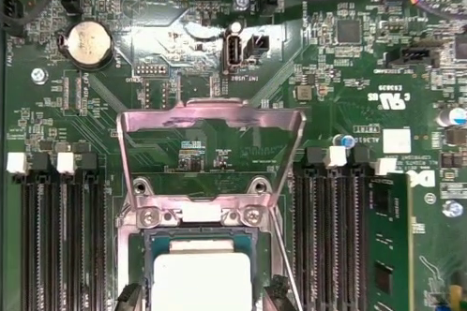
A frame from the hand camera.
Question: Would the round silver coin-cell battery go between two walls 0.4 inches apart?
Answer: no

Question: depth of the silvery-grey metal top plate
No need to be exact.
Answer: 6 inches

